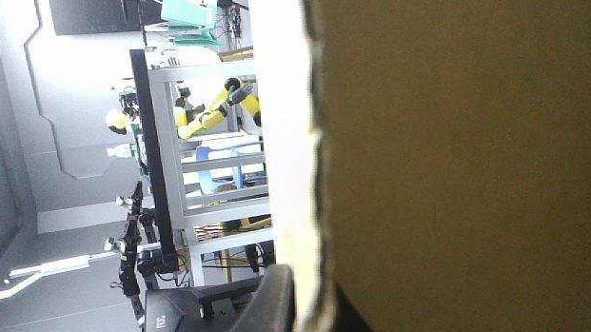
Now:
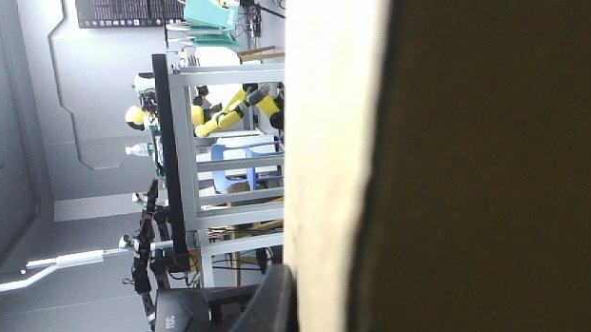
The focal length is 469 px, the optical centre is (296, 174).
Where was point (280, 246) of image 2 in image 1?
[269, 242]
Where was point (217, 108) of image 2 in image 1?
[200, 109]
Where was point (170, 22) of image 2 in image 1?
[148, 23]
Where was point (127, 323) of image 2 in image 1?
out of view
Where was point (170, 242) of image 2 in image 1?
[158, 243]
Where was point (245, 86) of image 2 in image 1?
[227, 84]
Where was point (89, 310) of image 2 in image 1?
[78, 321]
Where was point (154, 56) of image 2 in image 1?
[132, 52]
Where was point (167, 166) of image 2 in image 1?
[151, 166]
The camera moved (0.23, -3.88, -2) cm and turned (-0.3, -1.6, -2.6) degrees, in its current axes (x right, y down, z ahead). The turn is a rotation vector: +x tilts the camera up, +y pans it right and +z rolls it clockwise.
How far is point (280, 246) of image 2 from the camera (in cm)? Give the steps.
Match in image 1: (269, 242)
Lens distortion: small
Without the rotation = (269, 242) rotated by (0.3, 1.6, 2.6) degrees = (279, 238)
Parallax in y = 238 - 246 = -8 px, too small to triangulate
Depth ~ 217.5 cm
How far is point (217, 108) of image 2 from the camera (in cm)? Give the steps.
Match in image 1: (200, 109)
Lens distortion: small
Without the rotation = (200, 109) rotated by (0.3, 1.6, 2.6) degrees = (217, 103)
Parallax in y = 103 - 108 = -5 px, too small to triangulate
Depth ~ 349.0 cm
